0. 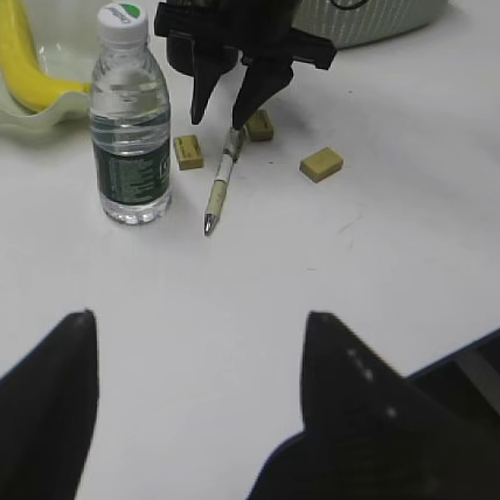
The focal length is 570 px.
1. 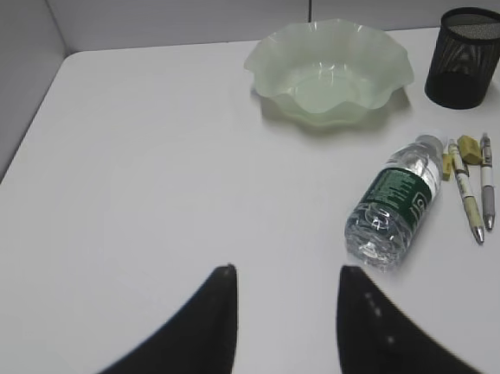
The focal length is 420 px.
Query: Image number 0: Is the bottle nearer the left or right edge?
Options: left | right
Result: left
